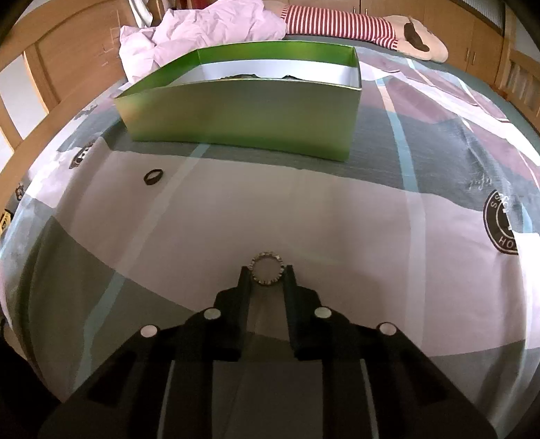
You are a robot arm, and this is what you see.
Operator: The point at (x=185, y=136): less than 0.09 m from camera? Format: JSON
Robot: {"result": false}
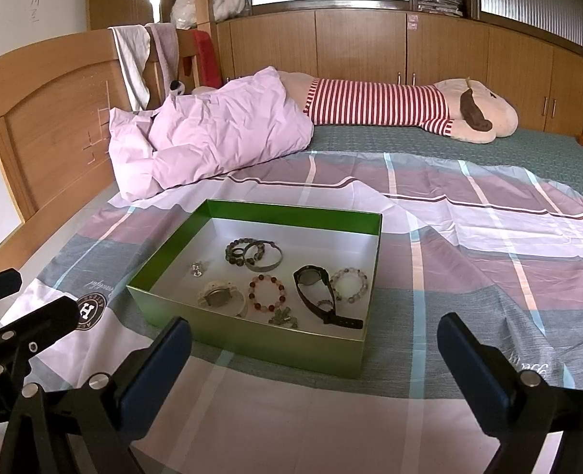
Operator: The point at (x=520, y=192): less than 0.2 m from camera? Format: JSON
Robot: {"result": false}
